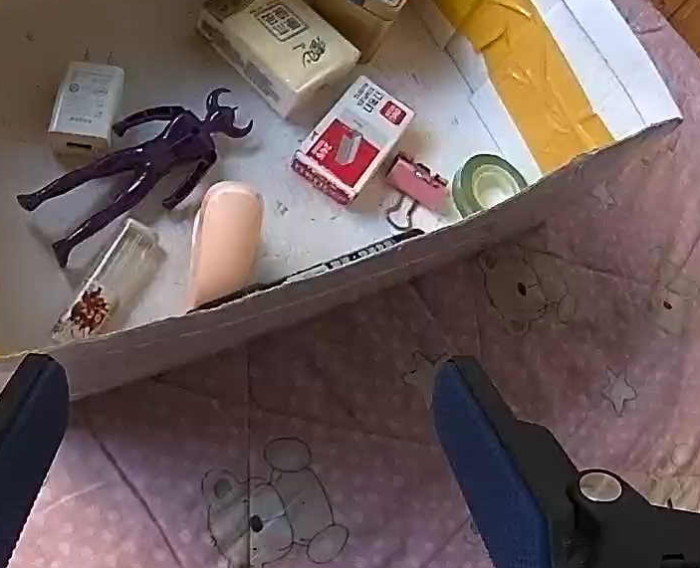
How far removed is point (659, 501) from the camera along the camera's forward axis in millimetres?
324

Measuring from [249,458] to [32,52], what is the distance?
23.2 cm

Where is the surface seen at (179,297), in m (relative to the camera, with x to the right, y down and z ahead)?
(-0.075, 0.007, 0.265)

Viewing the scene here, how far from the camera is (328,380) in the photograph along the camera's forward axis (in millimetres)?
279

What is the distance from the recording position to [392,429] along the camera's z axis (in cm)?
28.2

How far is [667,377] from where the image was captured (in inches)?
13.89

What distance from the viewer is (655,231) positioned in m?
0.39

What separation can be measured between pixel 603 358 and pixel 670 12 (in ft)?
1.23

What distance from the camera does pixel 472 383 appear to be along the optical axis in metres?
0.10

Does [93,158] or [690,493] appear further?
[690,493]

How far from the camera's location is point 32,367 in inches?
3.86

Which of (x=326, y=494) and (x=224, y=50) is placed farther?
(x=224, y=50)

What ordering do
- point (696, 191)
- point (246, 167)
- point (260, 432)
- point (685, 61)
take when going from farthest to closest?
point (685, 61)
point (696, 191)
point (246, 167)
point (260, 432)

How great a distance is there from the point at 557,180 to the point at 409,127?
142mm

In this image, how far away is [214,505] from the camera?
244mm

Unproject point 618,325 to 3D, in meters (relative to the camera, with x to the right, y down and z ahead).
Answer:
(0.165, 0.029, 0.351)

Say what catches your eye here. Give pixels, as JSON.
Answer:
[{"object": "box", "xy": [383, 272]}]

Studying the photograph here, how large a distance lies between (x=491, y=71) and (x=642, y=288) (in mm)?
170
